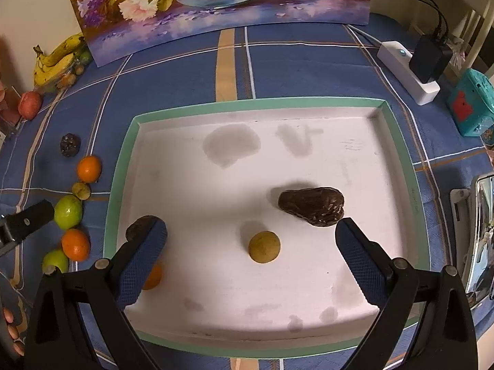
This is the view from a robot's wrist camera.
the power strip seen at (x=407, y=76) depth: 22 cm
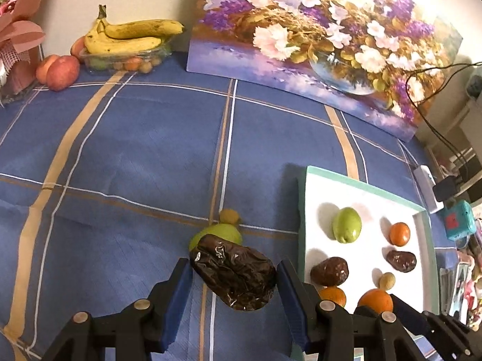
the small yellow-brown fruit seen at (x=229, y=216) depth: 22 cm
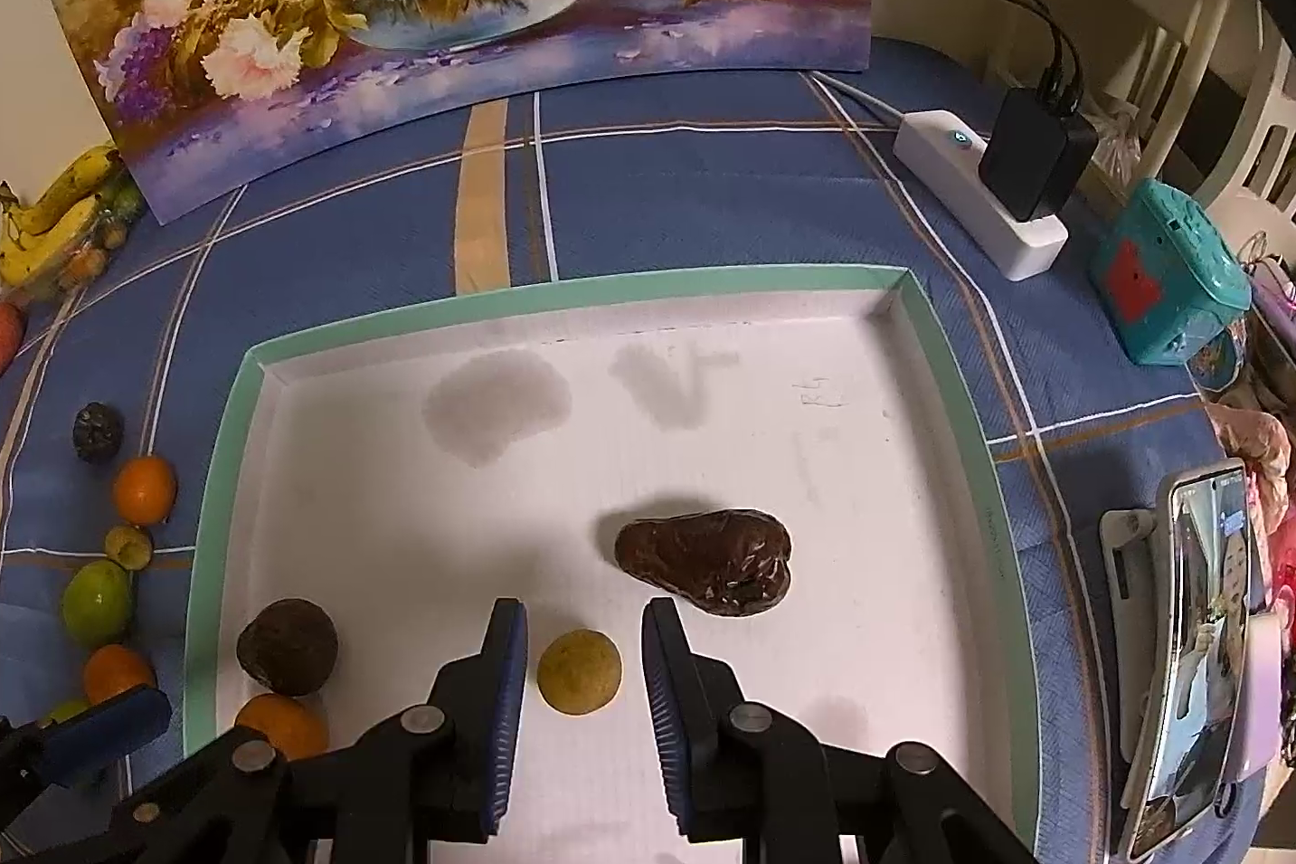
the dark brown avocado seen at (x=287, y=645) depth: 16 cm
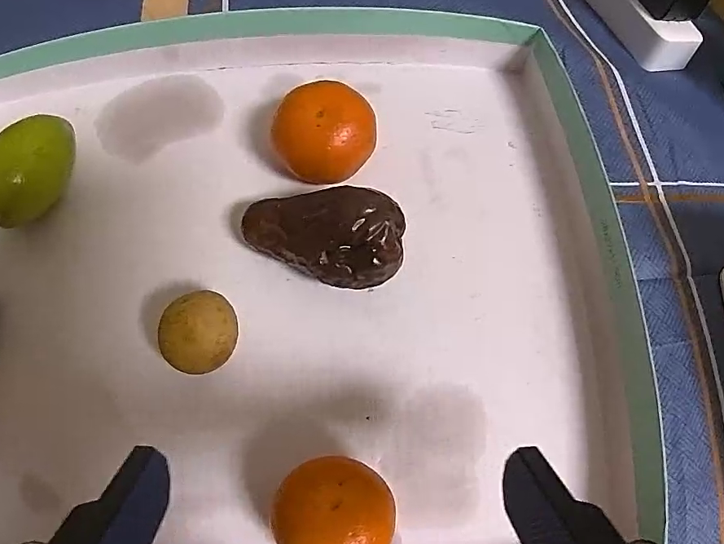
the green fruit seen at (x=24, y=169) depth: 16 cm
